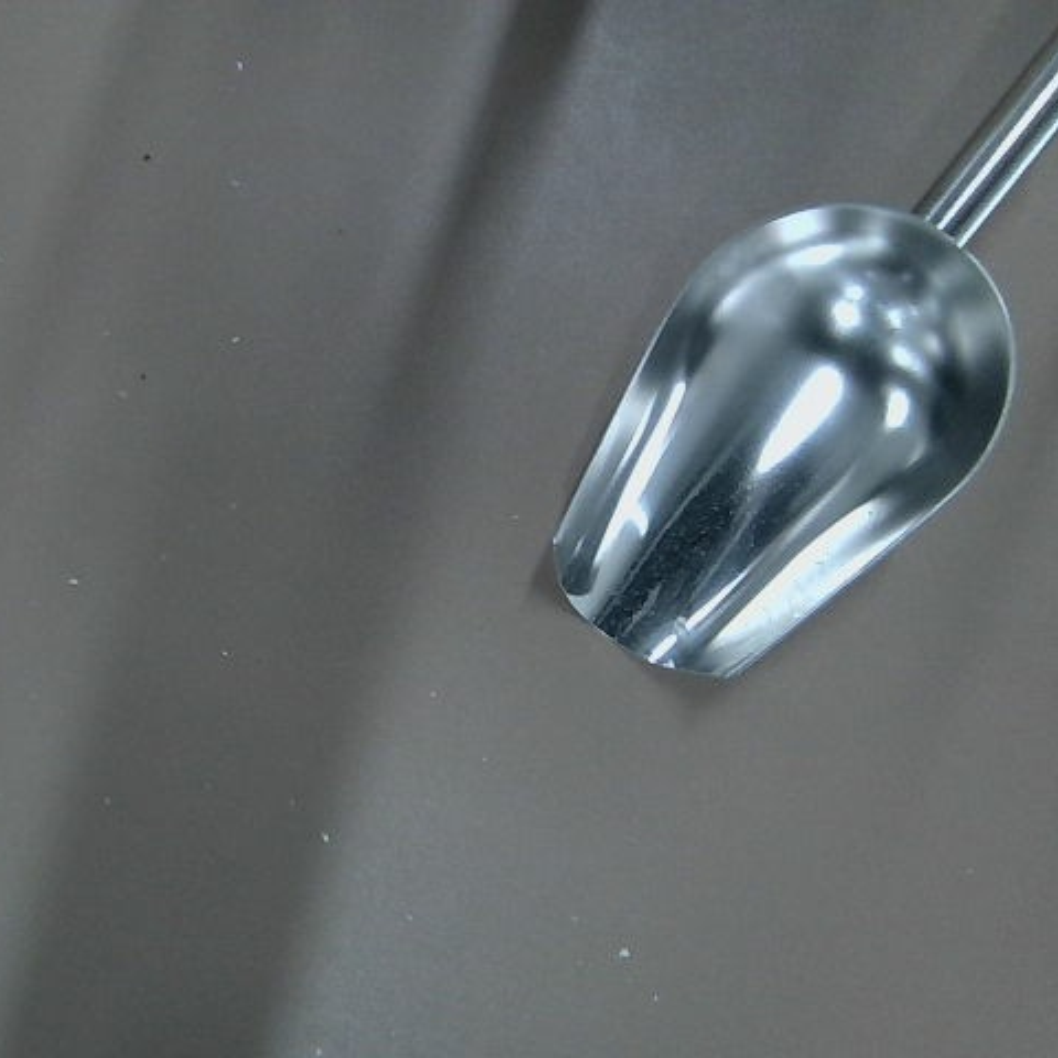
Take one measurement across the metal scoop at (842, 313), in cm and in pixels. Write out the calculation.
True size ≈ 9.3 cm
Opposite edges: (765, 224), (975, 468)
Size in pixels = sqrt((975 - 765)^2 + (468 - 224)^2) = 322 px
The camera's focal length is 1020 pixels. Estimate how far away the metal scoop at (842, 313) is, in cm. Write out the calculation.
Depth = focal length * true size / size in pixels = 1020 * 9.3 / 322 = 29.5 cm
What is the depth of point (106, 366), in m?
0.339
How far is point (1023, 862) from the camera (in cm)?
32.4
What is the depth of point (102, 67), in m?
0.341
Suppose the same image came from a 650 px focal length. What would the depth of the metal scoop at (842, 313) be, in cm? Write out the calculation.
Depth = focal length * true size / size in pixels = 650 * 9.3 / 322 = 18.8 cm
